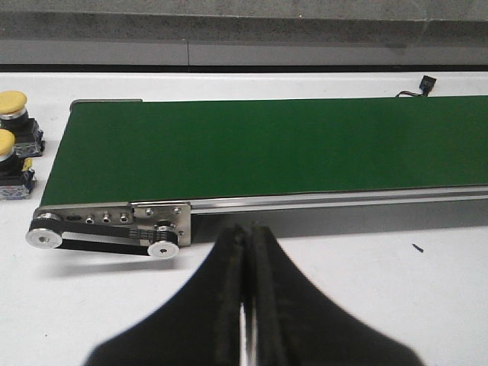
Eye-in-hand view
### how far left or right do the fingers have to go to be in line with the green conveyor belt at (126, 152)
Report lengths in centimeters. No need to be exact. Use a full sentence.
Relative to the jaws, the side-to-side position of the green conveyor belt is 12 centimeters to the left.

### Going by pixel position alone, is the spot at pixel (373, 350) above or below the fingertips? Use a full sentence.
The spot at pixel (373, 350) appears below the fingertips in the picture.

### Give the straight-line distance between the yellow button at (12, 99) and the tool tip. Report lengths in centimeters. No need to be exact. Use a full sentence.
The distance separating the yellow button at (12, 99) from the fingertips is 41 centimeters.

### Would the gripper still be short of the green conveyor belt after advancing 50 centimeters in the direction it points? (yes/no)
no

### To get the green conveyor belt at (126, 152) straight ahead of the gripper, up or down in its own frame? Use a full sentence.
To aim directly at the green conveyor belt at (126, 152), the end effector must shift, in its own frame, down.

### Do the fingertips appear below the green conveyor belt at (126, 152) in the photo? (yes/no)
Yes.

